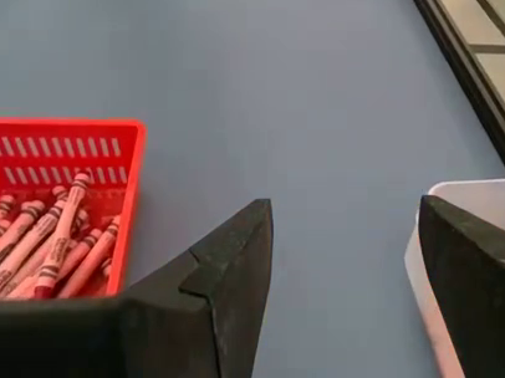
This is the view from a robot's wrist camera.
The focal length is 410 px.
Does 9 centimeters of forward motion overshoot the red tray at pixel <27, 148>, in terms of where the gripper's fingertips end up? True or false?
false
Does the crayons at pixel <15, 246> have to be pushed rightward to align with the gripper, assuming the gripper remains in place? True or false?
true
Tell me: right or left, which way does the red tray at pixel <27, 148> have to move to be centred across the width of the photo?
right
The red tray at pixel <27, 148> won't move. To reach it, does the crayons at pixel <15, 246> go up or down in the image?
up
